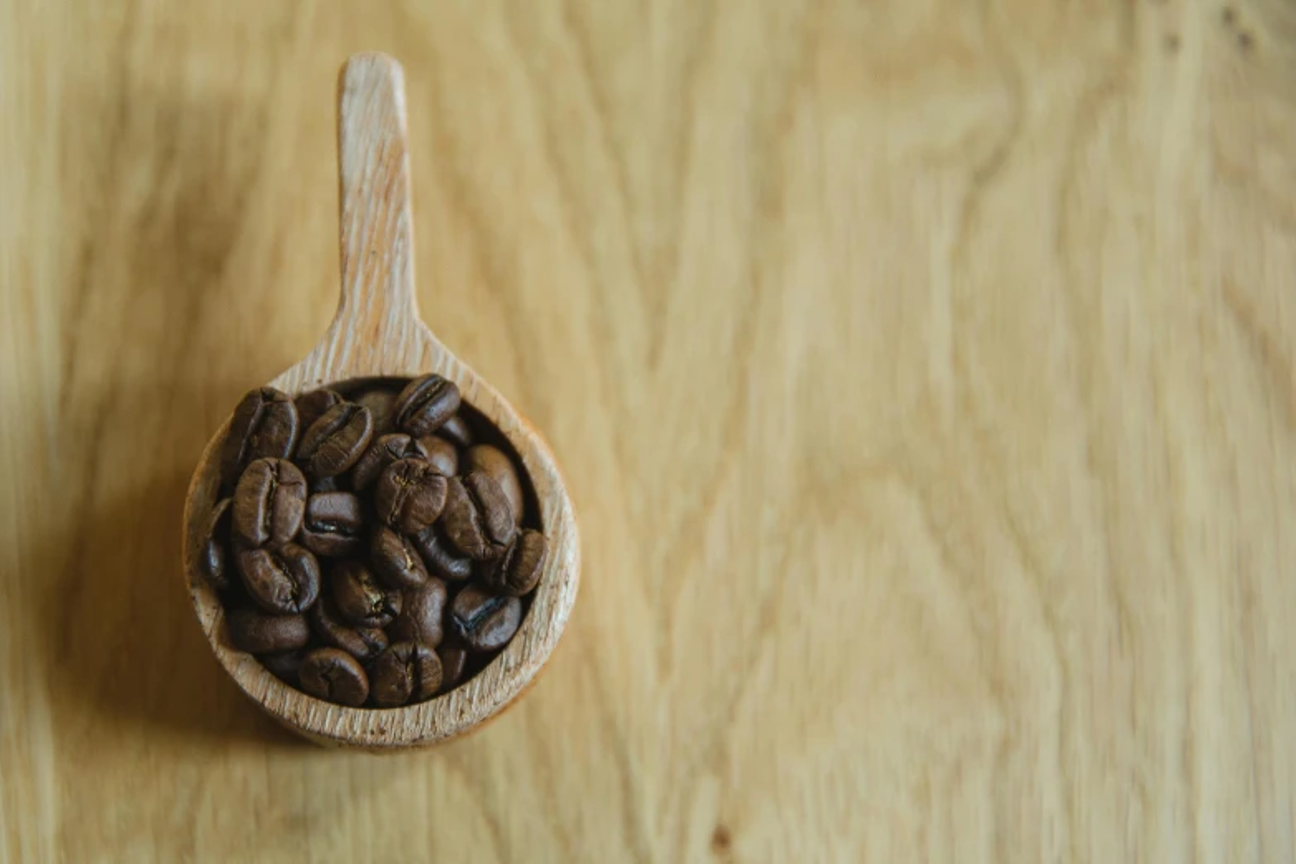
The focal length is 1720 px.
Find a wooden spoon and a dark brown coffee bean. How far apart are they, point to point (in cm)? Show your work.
Wooden spoon: pixel (393, 353), depth ≈ 23.1 cm
Dark brown coffee bean: pixel (217, 547), depth ≈ 21.6 cm
Offset across the image ≈ 3.2 cm
Depth offset = 23.1 - 21.6 = 1.5 cm
Straight-line distance = sqrt(offset across the image^2 + depth offset^2) = sqrt(3.2^2 + 1.5^2) = 3.5 cm
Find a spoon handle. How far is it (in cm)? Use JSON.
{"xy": [374, 222], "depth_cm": 23.3}
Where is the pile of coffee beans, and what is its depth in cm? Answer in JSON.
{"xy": [371, 538], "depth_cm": 21.5}
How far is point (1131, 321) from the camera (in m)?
0.26
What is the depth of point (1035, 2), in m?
0.26
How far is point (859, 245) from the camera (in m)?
0.26
